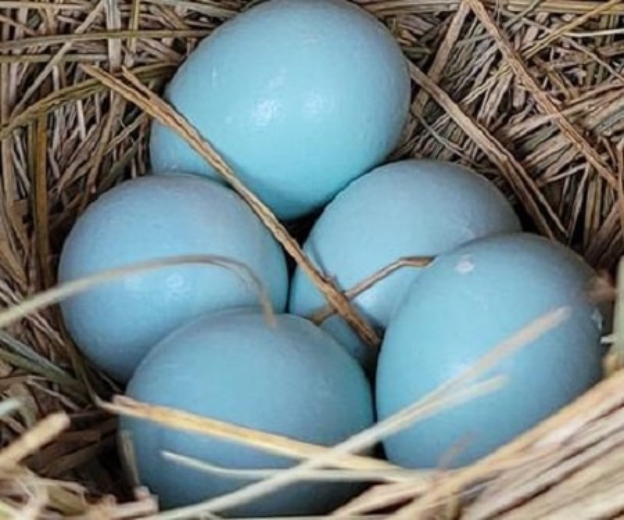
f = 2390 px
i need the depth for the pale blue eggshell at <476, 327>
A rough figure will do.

Approximately 6 inches.

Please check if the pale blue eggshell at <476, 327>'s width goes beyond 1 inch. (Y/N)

N.

